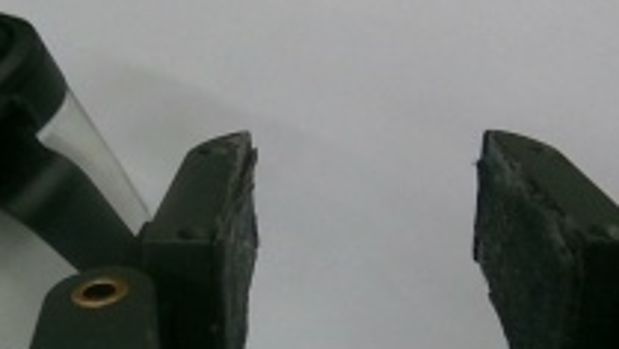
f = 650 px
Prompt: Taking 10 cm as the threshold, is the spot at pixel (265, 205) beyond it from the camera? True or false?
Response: true

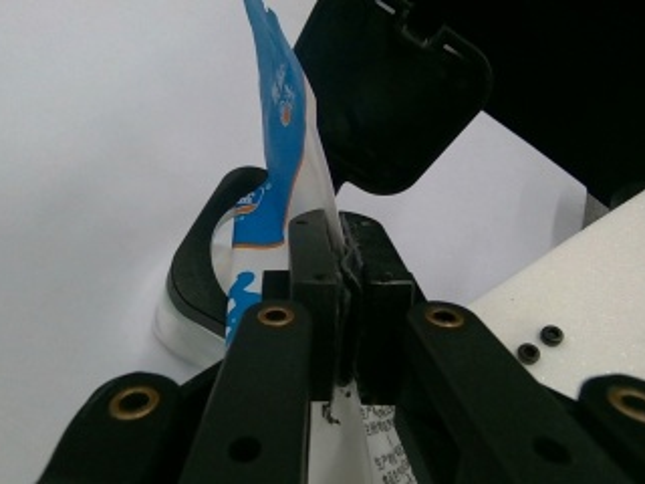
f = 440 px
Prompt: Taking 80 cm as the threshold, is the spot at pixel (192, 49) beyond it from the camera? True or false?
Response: false

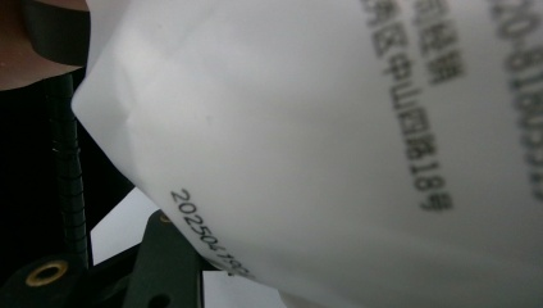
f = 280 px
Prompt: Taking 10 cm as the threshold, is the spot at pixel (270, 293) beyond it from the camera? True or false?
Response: true

